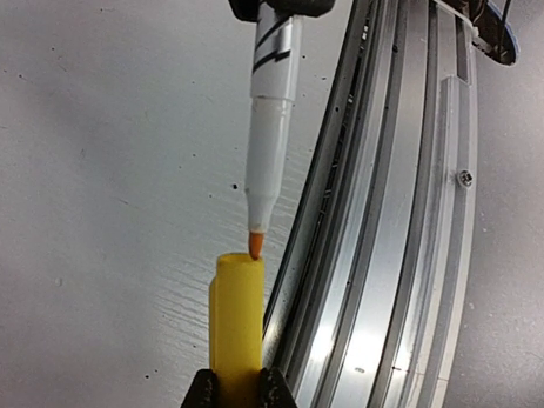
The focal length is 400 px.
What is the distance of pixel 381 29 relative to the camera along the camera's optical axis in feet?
0.858

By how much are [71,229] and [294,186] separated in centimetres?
11.5

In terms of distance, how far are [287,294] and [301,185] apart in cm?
5.9

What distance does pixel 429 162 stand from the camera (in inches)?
9.20

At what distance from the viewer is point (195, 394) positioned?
8.0 centimetres

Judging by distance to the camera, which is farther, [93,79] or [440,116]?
[440,116]

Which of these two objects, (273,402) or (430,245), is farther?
(430,245)

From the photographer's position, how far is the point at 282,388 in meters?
0.084

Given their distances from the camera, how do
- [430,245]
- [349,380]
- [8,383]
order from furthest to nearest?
1. [430,245]
2. [349,380]
3. [8,383]

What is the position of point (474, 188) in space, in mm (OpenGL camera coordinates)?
(132, 8, -240)

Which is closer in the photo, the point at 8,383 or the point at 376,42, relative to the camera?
the point at 8,383

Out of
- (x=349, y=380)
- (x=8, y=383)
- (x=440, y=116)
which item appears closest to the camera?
(x=8, y=383)

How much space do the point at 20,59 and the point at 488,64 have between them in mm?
346

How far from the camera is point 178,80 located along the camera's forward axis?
0.674ft

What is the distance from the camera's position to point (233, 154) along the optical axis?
8.03 inches

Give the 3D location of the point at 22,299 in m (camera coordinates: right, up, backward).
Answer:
(-0.108, -0.044, -0.149)

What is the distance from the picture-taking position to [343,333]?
18.5cm

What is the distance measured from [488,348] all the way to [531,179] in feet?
0.457

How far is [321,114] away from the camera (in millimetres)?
233

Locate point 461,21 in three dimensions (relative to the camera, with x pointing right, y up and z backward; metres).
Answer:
(0.171, 0.157, -0.303)

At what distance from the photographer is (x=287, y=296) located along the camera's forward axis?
19.2 centimetres

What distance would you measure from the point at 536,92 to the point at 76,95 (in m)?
0.377

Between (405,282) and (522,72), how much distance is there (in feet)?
0.843
